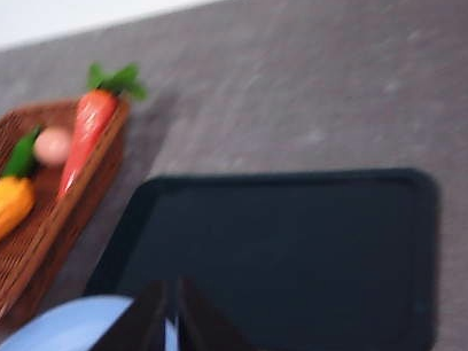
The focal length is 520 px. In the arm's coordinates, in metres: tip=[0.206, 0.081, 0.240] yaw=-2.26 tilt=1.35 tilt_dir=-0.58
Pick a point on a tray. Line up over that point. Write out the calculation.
Tray: pixel (2, 290)
Where the gripper would land: below the image
Error right in the image ≈ -0.208 m
Error up in the image ≈ 0.188 m
Image right, in the arm's axes = (cos(yaw), sin(yaw)) = (cos(-2.26), sin(-2.26)) = (-0.636, -0.772)
Image up, in the arm's axes = (-sin(yaw), cos(yaw)) = (0.772, -0.636)
Move = error right · image right + error up · image up = -0.208 · (-0.636, -0.772) + 0.188 · (0.772, -0.636) = (0.277, 0.041) m
Target = tip + move = (0.206, 0.081) + (0.277, 0.041) = (0.483, 0.122) m
Length of the move = √(0.277² + 0.041²) = 0.280 m
Lined up before moving (within 0.02 m)? 0.280 ≥ 0.02, so no
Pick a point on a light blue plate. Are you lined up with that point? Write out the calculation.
Light blue plate: pixel (51, 342)
Where the gripper would land: below the image
Error right in the image ≈ -0.192 m
Error up in the image ≈ 0.170 m
Image right, in the arm's axes = (cos(yaw), sin(yaw)) = (cos(-2.26), sin(-2.26)) = (-0.636, -0.772)
Image up, in the arm's axes = (-sin(yaw), cos(yaw)) = (0.772, -0.636)
Move = error right · image right + error up · image up = -0.192 · (-0.636, -0.772) + 0.170 · (0.772, -0.636) = (0.253, 0.040) m
Target = tip + move = (0.206, 0.081) + (0.253, 0.040) = (0.459, 0.121) m
Length of the move = √(0.253² + 0.040²) = 0.256 m
Lined up (within 0.02 m)? 0.256 ≥ 0.02, so no
